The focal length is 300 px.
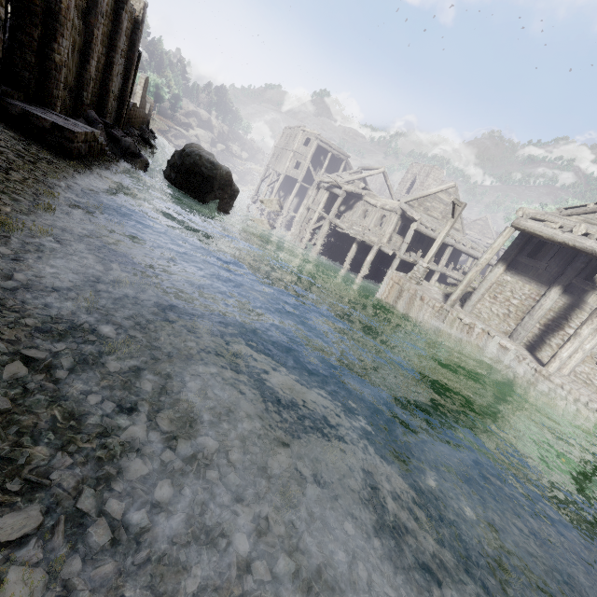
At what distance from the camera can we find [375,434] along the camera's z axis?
18.0 ft

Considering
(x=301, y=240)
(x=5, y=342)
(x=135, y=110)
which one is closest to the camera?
(x=5, y=342)

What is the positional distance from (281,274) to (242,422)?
8.79 metres

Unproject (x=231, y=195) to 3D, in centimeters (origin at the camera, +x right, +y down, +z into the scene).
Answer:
(-534, -826, 2391)

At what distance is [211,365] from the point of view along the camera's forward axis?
486 cm

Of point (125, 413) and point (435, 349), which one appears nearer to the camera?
point (125, 413)

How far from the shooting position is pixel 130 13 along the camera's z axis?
20.9 meters

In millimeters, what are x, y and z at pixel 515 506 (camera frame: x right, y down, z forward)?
(4007, 3835, 5516)

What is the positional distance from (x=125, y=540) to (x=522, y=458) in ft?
28.5

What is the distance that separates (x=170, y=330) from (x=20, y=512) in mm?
3193

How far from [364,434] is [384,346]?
5.40 meters

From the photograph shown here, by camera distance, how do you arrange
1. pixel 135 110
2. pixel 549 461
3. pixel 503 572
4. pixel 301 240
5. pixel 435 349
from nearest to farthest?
pixel 503 572, pixel 549 461, pixel 435 349, pixel 301 240, pixel 135 110

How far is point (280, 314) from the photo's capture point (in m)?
8.54

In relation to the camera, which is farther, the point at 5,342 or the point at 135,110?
the point at 135,110

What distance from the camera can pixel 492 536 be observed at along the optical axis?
453 cm

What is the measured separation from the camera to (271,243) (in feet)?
60.5

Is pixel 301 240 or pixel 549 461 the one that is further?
pixel 301 240

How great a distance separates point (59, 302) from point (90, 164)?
36.9 feet

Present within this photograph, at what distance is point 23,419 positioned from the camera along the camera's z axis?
2.56 m

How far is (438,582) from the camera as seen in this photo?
3.43 m

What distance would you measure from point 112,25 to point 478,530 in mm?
28441

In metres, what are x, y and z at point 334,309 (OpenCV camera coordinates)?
(1.42, 0.42, 11.77)

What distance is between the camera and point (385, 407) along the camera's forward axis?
21.7ft
